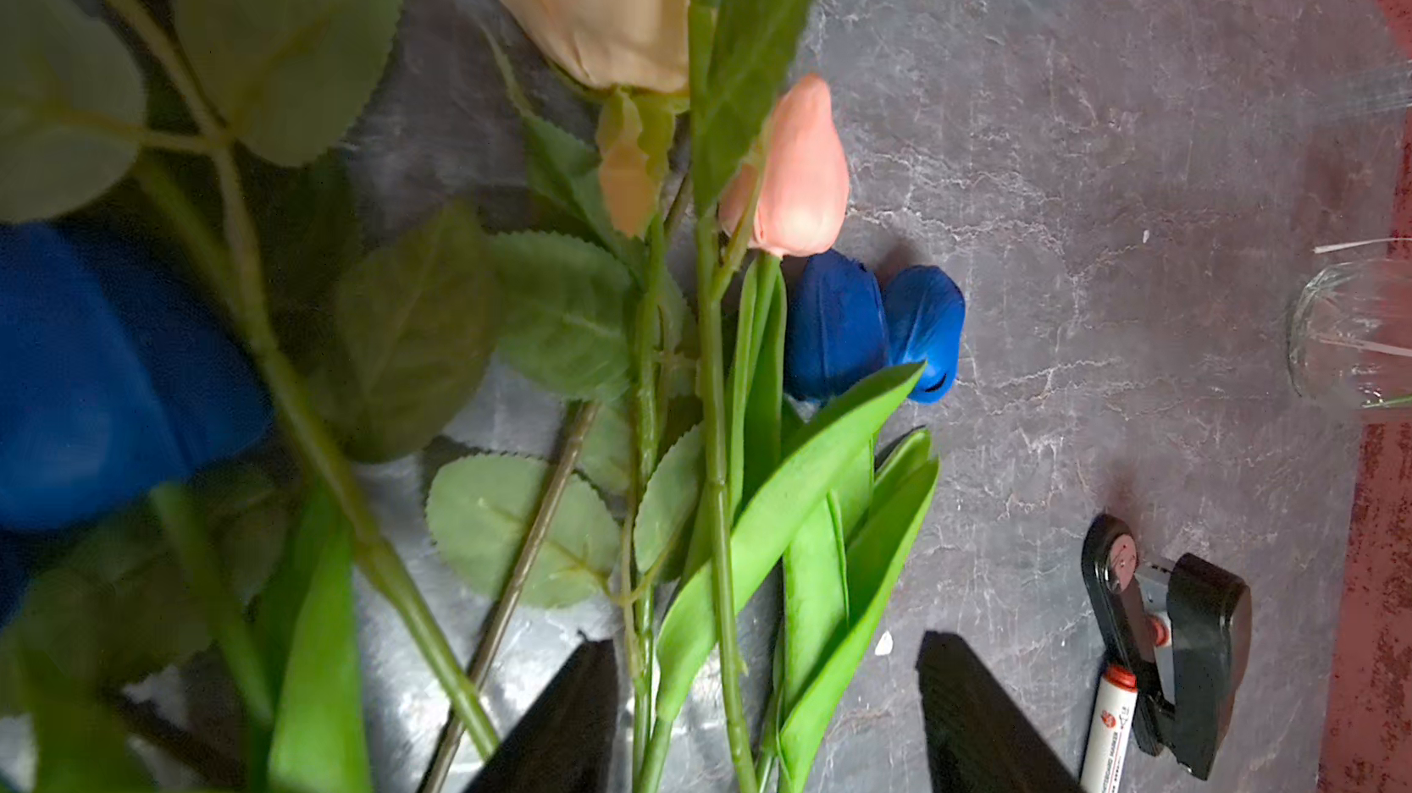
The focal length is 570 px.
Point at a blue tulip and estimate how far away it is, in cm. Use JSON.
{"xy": [925, 308], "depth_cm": 18.2}
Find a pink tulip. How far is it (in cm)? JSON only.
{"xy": [806, 167], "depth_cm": 14.8}
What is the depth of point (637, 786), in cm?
15.4
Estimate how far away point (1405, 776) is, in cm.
52.6
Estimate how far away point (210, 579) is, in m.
0.096
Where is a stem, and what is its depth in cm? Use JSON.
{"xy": [507, 604], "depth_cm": 14.2}
